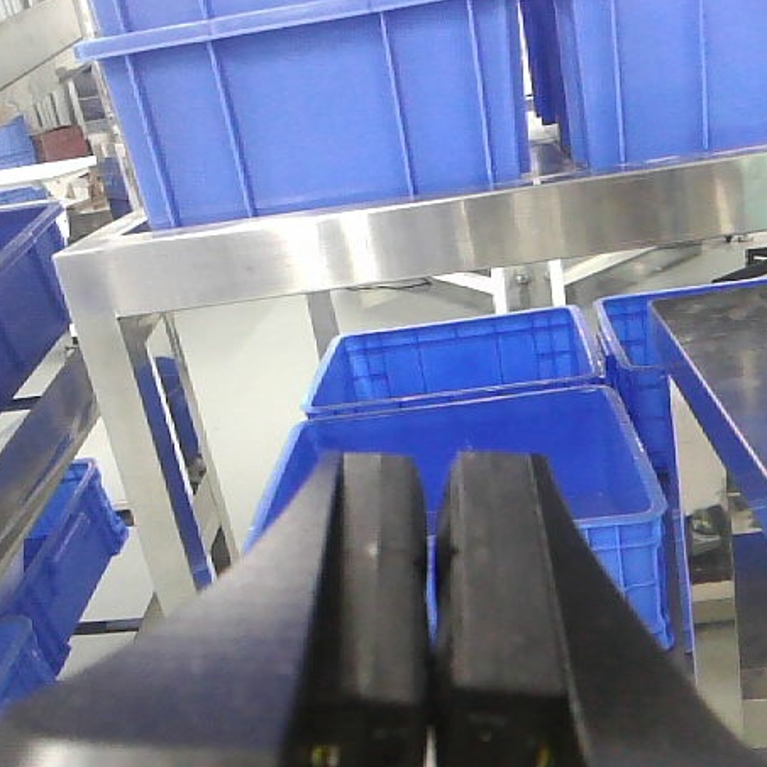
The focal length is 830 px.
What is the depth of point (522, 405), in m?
1.112
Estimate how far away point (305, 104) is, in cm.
65.4
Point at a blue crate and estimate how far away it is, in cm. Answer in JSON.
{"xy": [324, 104], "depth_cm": 65.3}
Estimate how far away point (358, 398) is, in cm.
143.3
